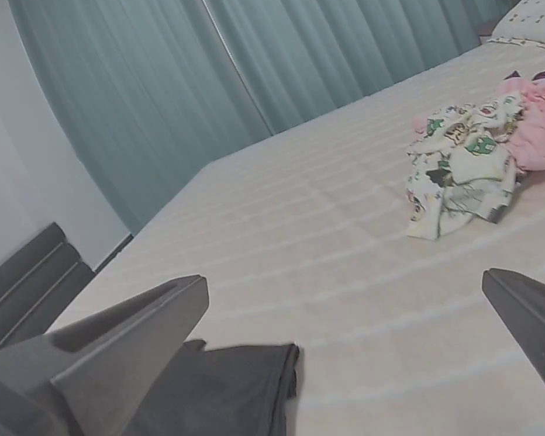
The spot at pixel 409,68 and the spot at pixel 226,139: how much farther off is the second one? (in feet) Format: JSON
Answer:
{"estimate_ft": 1.8}
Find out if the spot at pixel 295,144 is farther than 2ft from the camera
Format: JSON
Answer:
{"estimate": true}
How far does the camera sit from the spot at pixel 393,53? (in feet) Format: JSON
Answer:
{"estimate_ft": 4.5}
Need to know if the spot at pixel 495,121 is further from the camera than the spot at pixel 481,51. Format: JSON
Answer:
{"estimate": false}
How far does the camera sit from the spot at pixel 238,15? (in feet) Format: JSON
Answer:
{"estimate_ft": 4.8}
